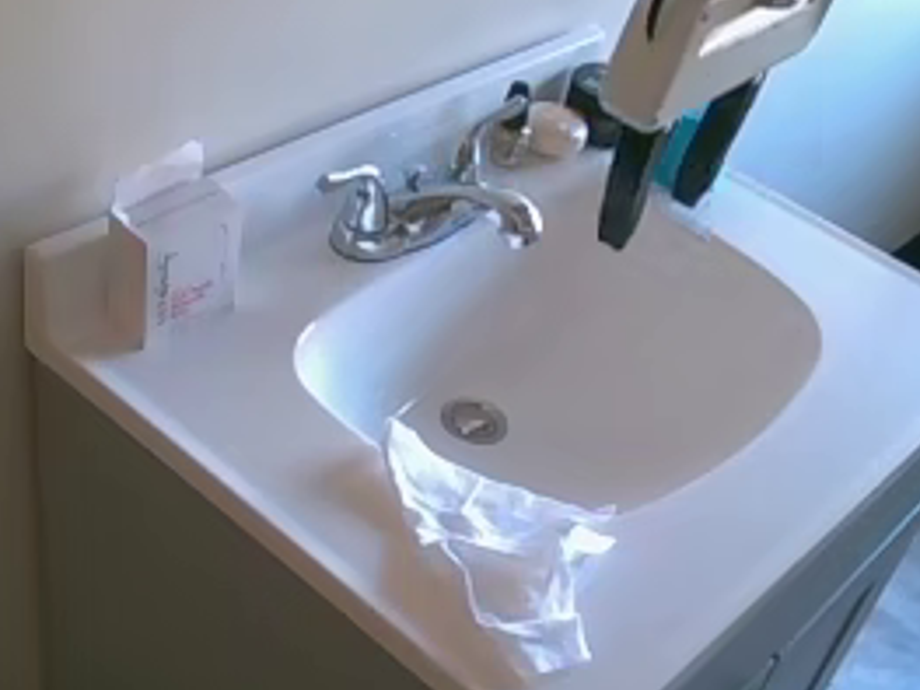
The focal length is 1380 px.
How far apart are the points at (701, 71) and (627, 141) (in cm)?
6.0
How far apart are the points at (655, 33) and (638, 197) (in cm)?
11.6
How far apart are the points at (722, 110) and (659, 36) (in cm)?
16.0
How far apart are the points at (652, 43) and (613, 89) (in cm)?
3.2
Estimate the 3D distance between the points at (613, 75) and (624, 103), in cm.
1.5
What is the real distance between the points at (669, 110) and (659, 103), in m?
0.017
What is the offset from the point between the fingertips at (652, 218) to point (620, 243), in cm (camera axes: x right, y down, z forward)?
-2.6, 2.0, -3.6
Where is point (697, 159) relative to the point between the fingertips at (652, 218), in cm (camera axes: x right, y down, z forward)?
3.0, -3.8, 0.8
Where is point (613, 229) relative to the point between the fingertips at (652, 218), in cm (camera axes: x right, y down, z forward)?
-3.0, 1.2, -3.8
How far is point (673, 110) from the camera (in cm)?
71.9
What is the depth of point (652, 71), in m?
0.692
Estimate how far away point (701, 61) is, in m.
0.711
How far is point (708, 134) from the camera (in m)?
0.841
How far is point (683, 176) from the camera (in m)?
0.865
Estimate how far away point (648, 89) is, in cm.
69.6
